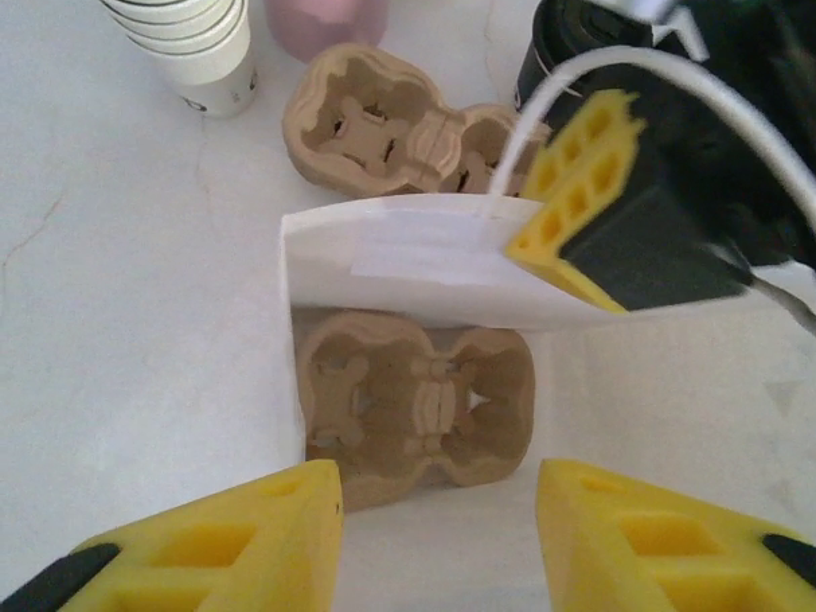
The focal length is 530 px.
Starting a slow upward pan at the bottom of the picture, which would a viewer see before the other: the pink cup or the brown pulp cup carrier?
A) the pink cup B) the brown pulp cup carrier
Answer:
B
To drag a selection box from the center of the pink cup to the center of the brown pulp cup carrier in top-origin pixel coordinates, would the y displacement be negative or positive?
A) negative B) positive
Answer:
B
